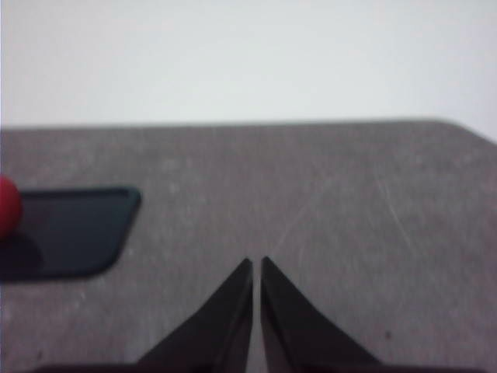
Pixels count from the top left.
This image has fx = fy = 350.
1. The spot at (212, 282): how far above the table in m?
0.000
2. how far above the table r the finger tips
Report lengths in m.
0.140
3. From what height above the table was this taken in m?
0.223
